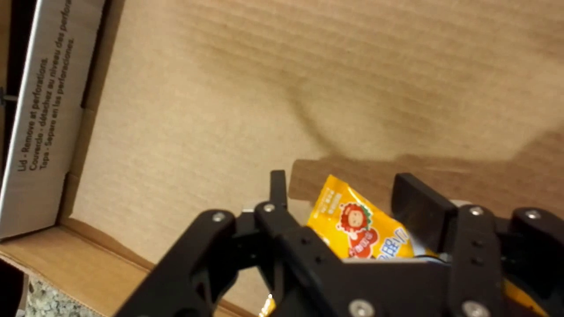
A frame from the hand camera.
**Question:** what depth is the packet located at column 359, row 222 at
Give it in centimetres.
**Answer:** 15.5 centimetres.

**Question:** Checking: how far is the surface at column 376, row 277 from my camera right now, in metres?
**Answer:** 0.090 metres.

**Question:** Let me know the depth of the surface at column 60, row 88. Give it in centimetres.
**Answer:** 18.6 centimetres.

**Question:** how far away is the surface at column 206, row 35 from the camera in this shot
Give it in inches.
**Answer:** 7.1 inches.

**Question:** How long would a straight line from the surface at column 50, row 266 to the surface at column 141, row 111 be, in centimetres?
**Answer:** 10.6 centimetres.

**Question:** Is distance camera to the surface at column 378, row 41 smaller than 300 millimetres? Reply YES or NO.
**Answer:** YES.

